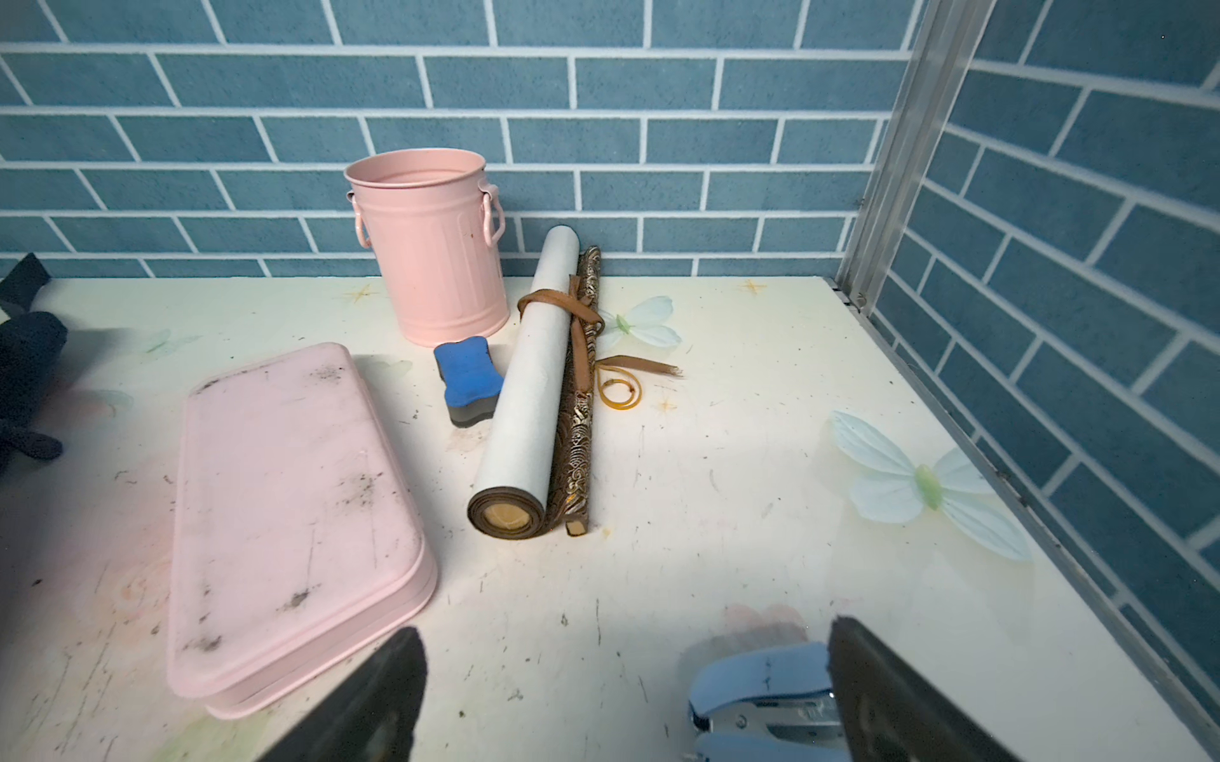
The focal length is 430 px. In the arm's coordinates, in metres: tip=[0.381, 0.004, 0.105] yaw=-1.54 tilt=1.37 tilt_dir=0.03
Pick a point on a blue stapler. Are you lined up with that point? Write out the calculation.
Blue stapler: pixel (760, 687)
Going straight down, the gripper lands: below the picture
Offset right in the picture ≈ 0.054 m
Offset up in the picture ≈ 0.019 m
Picture right, in the arm's axes = (cos(yaw), sin(yaw)) = (cos(-1.54), sin(-1.54)) = (0.031, -1.000)
Picture up, in the arm's axes = (-sin(yaw), cos(yaw)) = (1.000, 0.031)
Move = offset right × picture right + offset up × picture up = 0.054 × (0.031, -1.000) + 0.019 × (1.000, 0.031) = (0.021, -0.053) m
New position = tip + move = (0.381, 0.004) + (0.021, -0.053) = (0.402, -0.049) m
Length of the move = √(0.021² + (-0.053)²) = 0.057 m
Lined up (within 0.02 m)? 0.057 ≥ 0.02, so no
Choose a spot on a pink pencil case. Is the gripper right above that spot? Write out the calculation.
Pink pencil case: pixel (284, 522)
Going straight down, the gripper lands: below the picture
Offset right in the picture ≈ -0.148 m
Offset up in the picture ≈ 0.078 m
Picture right, in the arm's axes = (cos(yaw), sin(yaw)) = (cos(-1.54), sin(-1.54)) = (0.031, -1.000)
Picture up, in the arm's axes = (-sin(yaw), cos(yaw)) = (1.000, 0.031)
Move = offset right × picture right + offset up × picture up = -0.148 × (0.031, -1.000) + 0.078 × (1.000, 0.031) = (0.073, 0.150) m
New position = tip + move = (0.381, 0.004) + (0.073, 0.150) = (0.454, 0.154) m
Length of the move = √(0.073² + 0.150²) = 0.167 m
Lined up (within 0.02 m)? 0.167 ≥ 0.02, so no
